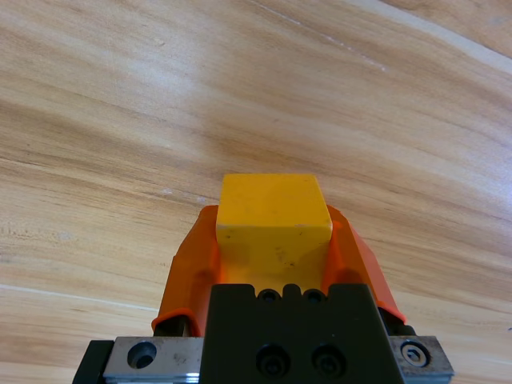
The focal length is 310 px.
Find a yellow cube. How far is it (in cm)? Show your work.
Location: (274, 220)
Endpoints: (216, 234), (332, 229)
Size in pixels = sqrt((332 - 216)^2 + (234 - 229)^2) = 116 px
Physical size: about 4.1 cm
Distance from the camera = focal length * physical size / size in pixels = 310 * 4.1 / 116 = 11.0 cm
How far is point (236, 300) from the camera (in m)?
0.078
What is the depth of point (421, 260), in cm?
21.8
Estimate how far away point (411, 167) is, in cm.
17.6
